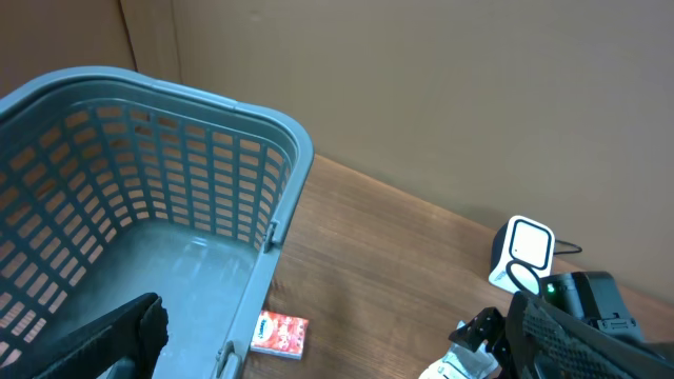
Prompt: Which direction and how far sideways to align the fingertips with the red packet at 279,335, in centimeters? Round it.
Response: Just about 8 cm to the left.

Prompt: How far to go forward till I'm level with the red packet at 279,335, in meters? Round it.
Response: 0.27 m forward.

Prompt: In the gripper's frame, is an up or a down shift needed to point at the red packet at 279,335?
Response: It's down.

